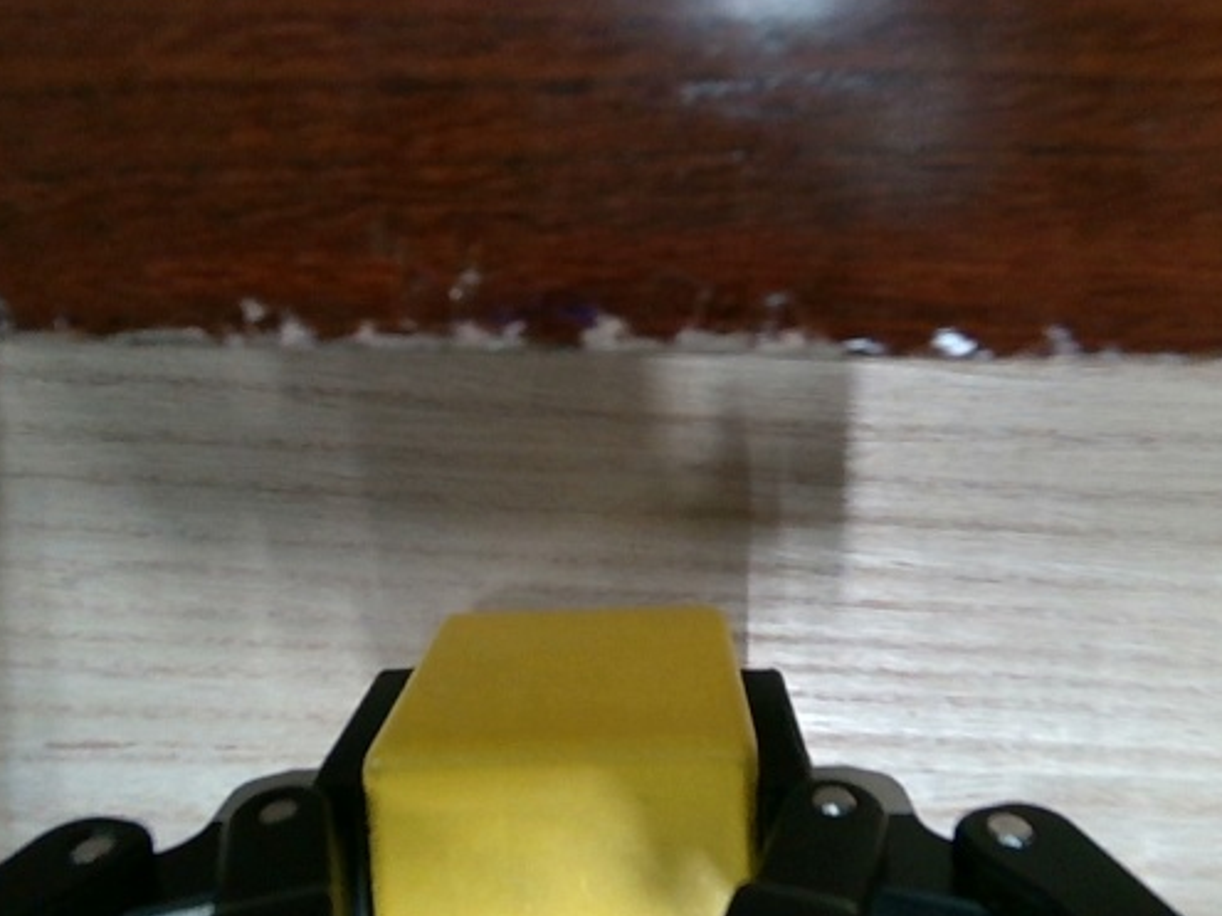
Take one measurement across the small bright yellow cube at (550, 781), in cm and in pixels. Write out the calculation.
Real size ≈ 4.9 cm
Opposite edges: (364, 781), (756, 781)
Size in the image = 756 − 364 = 392 px
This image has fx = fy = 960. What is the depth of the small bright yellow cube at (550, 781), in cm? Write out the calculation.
Distance = focal length × real size ÷ size in the image = 960 × 4.9 ÷ 392 = 12.0 cm
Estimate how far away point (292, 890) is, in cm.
9.3
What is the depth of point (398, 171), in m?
0.073
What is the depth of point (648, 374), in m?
0.163
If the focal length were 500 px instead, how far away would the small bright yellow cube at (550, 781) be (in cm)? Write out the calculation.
Distance = focal length × real size ÷ size in the image = 500 × 4.9 ÷ 392 = 6.2 cm
